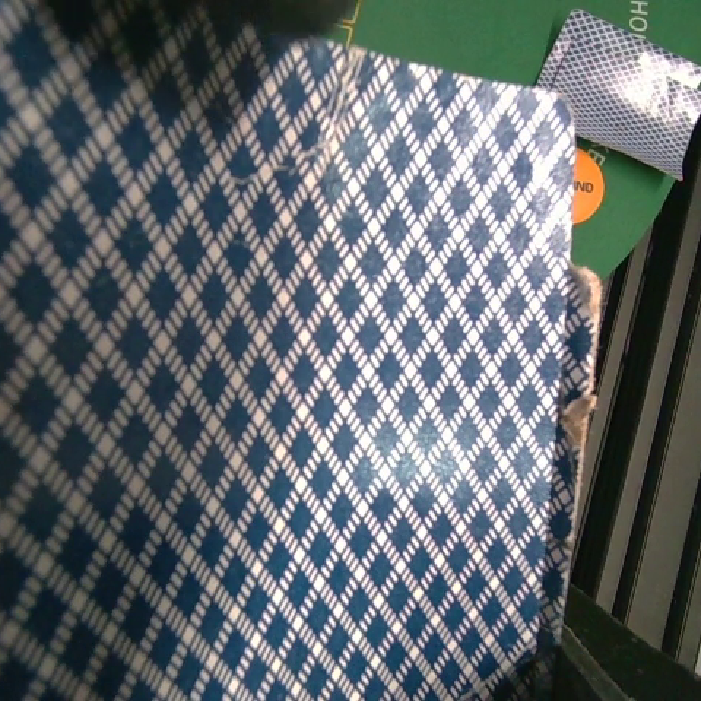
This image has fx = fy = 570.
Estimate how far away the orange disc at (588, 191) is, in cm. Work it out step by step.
Real size ≈ 3.6 cm
Edges: (587, 220), (590, 157)
Size in the image = sqrt((590 - 587)^2 + (220 - 157)^2) = 63 px
Distance = focal length * real size / size in the image = 570 * 3.6 / 63 = 32.6 cm
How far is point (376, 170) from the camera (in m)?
0.05
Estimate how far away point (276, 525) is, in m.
0.05
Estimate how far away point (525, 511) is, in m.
0.06
